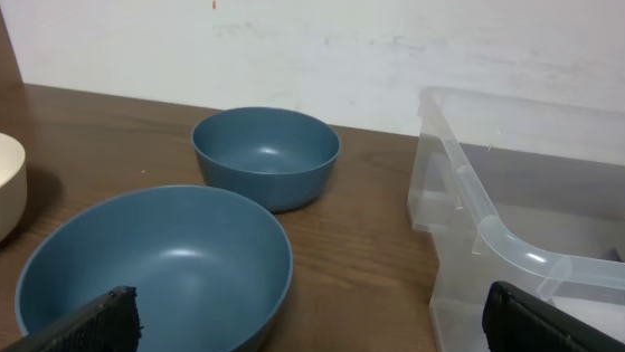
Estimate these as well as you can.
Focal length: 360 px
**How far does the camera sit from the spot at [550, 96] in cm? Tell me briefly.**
In camera coordinates, the spot at [550, 96] has a depth of 55.9 cm.

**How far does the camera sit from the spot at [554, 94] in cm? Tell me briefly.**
In camera coordinates, the spot at [554, 94] has a depth of 55.7 cm.

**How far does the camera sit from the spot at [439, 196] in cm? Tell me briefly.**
In camera coordinates, the spot at [439, 196] has a depth of 31.1 cm.

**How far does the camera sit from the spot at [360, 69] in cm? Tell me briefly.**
In camera coordinates, the spot at [360, 69] has a depth of 55.9 cm.

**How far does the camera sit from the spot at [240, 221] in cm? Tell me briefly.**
In camera coordinates, the spot at [240, 221] has a depth of 30.0 cm.

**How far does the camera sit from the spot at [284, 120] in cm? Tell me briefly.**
In camera coordinates, the spot at [284, 120] has a depth of 47.0 cm.

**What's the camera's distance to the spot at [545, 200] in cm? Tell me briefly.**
Along the camera's viewing axis, the spot at [545, 200] is 44.6 cm out.

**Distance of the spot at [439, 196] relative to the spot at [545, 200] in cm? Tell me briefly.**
The distance separating the spot at [545, 200] and the spot at [439, 196] is roughly 22.1 cm.

